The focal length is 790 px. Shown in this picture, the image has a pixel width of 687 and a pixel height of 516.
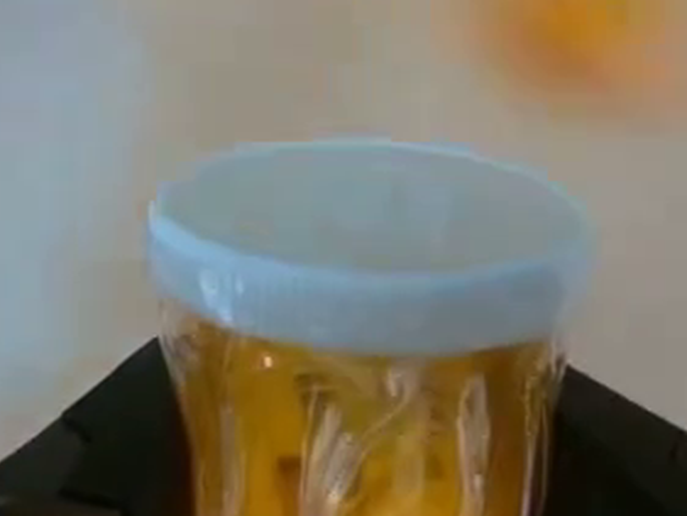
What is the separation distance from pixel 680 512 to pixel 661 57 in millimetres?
165

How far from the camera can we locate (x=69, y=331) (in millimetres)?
222

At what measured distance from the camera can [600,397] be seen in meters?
0.09

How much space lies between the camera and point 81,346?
0.726ft

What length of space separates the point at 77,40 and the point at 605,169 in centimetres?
14.9

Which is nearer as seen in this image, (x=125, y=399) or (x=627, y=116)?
(x=125, y=399)

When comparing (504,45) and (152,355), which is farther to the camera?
(504,45)

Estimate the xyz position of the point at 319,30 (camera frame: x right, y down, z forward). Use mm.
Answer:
(-7, -62, 214)

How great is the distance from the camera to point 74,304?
0.22 meters

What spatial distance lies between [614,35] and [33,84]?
6.31 inches

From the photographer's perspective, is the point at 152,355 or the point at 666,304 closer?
the point at 152,355

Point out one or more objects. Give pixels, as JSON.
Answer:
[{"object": "white cap", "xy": [367, 240]}]

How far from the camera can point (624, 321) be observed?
20.4 cm

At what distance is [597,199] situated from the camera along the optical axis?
205 mm

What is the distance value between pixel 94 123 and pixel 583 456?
18.0 centimetres

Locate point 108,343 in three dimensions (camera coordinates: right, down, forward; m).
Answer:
(-0.067, 0.024, 0.220)

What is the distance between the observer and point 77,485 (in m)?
0.06

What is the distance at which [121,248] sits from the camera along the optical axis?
219 millimetres
